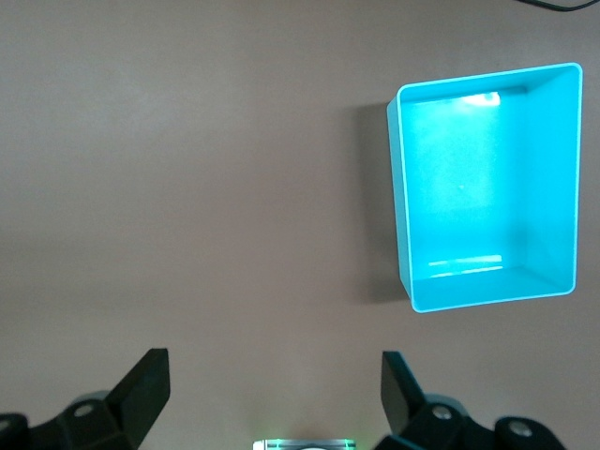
How much extra distance from the camera does point (246, 425) have compared with point (129, 93)? I'd say 5.0 inches.
need distance point (129, 93) to point (358, 37) Just about 14.3 inches.
Tell me the distance from the viewpoint to point (520, 198). Maybe 23.6 inches.
i need the depth for point (506, 47) Around 21.7 inches.
how far between point (506, 47) and point (520, 198) I'd say 9.4 inches.
Find the distance between point (317, 126) and the camera. I'd say 22.6 inches.
How far away from the viewer does point (547, 102) sit? Roughly 20.7 inches from the viewpoint.
